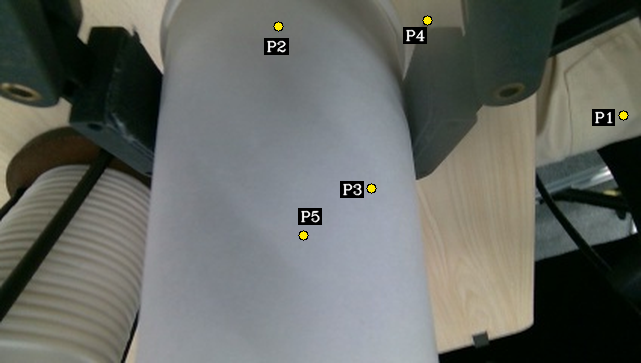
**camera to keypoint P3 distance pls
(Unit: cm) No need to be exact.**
6

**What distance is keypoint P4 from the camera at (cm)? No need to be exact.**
17

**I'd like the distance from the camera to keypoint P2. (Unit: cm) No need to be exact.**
6

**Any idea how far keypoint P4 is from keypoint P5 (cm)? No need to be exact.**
16

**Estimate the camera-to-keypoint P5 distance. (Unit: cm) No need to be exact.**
5

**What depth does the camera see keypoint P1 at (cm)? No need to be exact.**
27

